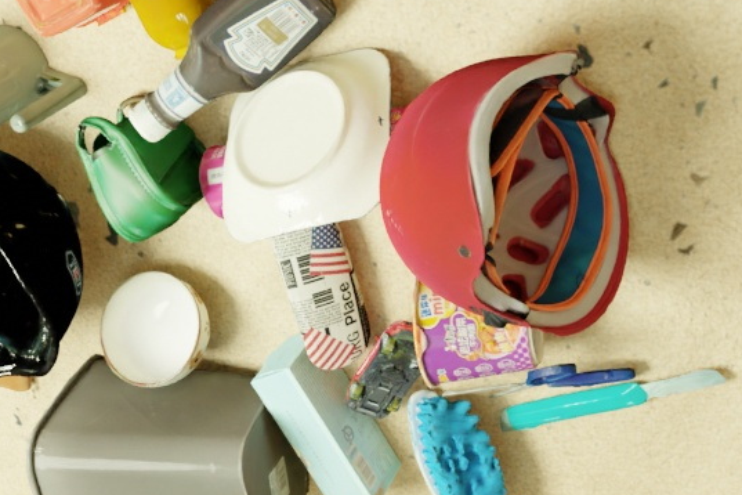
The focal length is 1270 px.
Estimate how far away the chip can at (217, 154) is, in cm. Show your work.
Opposite edges: (209, 208), (399, 108)
True size parallel to the image plane ≈ 18.7 cm
Apparent size = √((399 - 209)² + (208 - 108)²) = 215 px
Distance = focal length × true size / apparent size = 1270 × 18.7 / 215 = 110.5 cm
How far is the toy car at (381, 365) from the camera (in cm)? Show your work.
Opposite edges: (413, 324), (356, 411)
True size parallel to the image plane ≈ 9.7 cm
Apparent size = √((413 - 356)² + (411 - 324)²) = 104 px
Distance = focal length × true size / apparent size = 1270 × 9.7 / 104 = 118.5 cm
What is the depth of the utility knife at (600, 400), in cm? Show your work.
Opposite edges: (501, 420), (722, 373)
True size parallel to the image plane ≈ 20.4 cm
Apparent size = √((722 - 501)² + (420 - 373)²) = 226 px
Distance = focal length × true size / apparent size = 1270 × 20.4 / 226 = 114.6 cm
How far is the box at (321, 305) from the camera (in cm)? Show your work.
Opposite edges: (304, 229), (345, 366)
True size parallel to the image plane ≈ 13.1 cm
Apparent size = √((345 - 304)² + (366 - 229)²) = 143 px
Distance = focal length × true size / apparent size = 1270 × 13.1 / 143 = 116.3 cm
